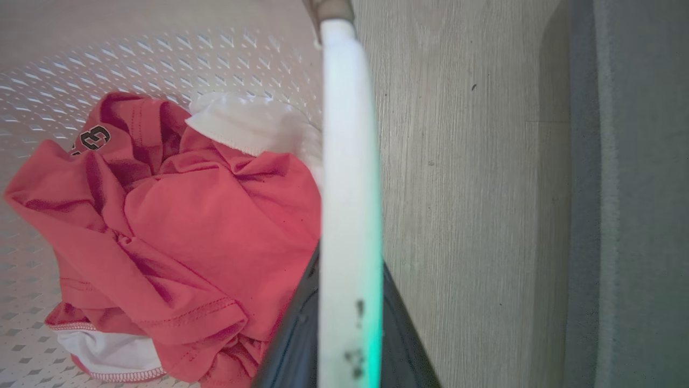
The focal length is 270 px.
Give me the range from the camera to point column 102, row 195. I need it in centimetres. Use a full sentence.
The range from the camera to point column 102, row 195 is 18.6 cm.
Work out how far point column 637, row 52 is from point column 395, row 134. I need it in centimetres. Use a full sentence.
The actual distance between point column 637, row 52 and point column 395, row 134 is close to 19.0 cm.
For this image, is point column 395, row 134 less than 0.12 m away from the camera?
no
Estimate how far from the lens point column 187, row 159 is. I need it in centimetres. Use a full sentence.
The depth of point column 187, row 159 is 19.6 cm.
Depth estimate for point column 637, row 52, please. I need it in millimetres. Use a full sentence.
The estimated depth of point column 637, row 52 from the camera is 133 mm.
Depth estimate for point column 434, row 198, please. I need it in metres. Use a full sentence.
In this image, the depth of point column 434, row 198 is roughly 0.277 m.
